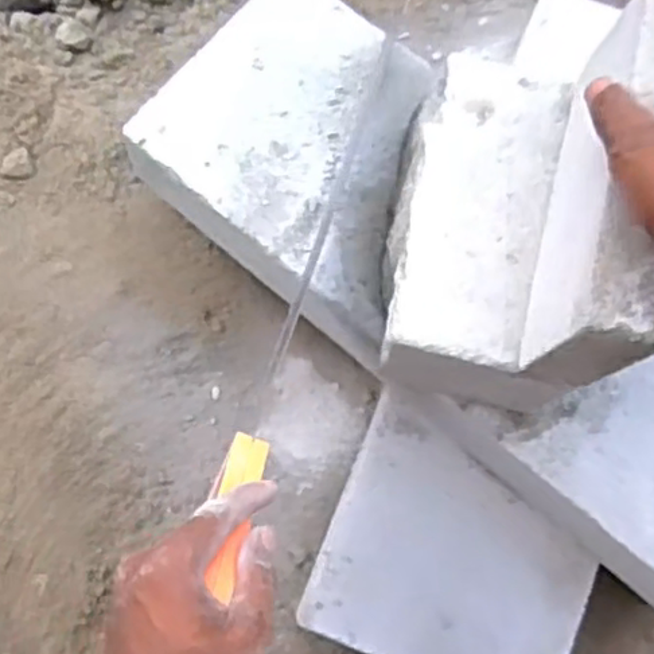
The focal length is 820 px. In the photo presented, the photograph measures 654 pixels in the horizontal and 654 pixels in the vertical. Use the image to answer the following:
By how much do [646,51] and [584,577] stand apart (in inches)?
15.00

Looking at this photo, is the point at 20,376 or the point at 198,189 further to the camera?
the point at 20,376

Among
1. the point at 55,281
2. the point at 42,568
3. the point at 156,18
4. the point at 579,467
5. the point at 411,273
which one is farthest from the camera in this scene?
the point at 156,18

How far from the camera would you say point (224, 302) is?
76.2cm

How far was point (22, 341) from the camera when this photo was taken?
73.3 centimetres

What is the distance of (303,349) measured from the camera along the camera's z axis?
0.755 m

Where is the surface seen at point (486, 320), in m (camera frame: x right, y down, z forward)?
(0.095, -0.003, 0.504)

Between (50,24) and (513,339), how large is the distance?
2.169 ft

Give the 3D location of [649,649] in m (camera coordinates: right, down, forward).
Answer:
(0.275, 0.276, 0.706)

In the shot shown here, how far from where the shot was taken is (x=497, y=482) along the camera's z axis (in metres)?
0.648

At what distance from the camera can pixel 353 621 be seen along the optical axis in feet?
2.009

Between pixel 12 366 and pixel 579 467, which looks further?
pixel 12 366

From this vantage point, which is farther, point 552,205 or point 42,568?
point 42,568

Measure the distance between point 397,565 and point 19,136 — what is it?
549 millimetres

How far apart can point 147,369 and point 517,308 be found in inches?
14.48

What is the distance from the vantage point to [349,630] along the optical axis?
24.02 inches

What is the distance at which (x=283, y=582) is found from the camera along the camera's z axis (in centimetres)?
69.1

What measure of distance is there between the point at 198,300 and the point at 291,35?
0.242 metres

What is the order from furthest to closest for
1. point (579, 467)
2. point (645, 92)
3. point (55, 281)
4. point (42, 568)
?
point (55, 281), point (42, 568), point (579, 467), point (645, 92)

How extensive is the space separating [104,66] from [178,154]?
0.979 feet

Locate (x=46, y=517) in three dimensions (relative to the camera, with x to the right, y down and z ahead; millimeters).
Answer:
(-244, 165, 682)

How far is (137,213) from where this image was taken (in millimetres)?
774

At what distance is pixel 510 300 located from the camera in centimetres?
50.7
